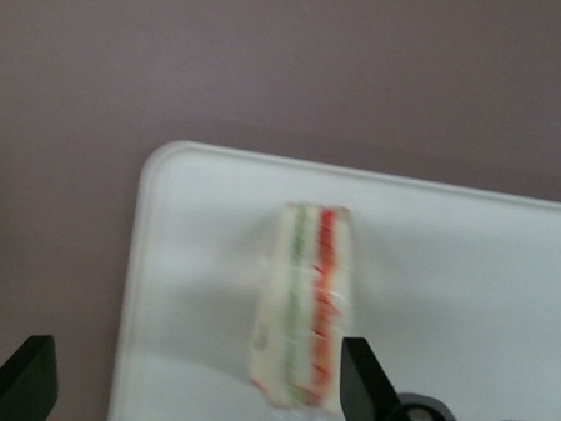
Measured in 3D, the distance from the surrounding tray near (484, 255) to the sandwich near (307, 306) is 15 cm.
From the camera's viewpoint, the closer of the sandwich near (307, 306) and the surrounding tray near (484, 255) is the sandwich.
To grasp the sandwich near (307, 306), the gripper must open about 6 cm.
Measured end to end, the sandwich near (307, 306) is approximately 14 cm.
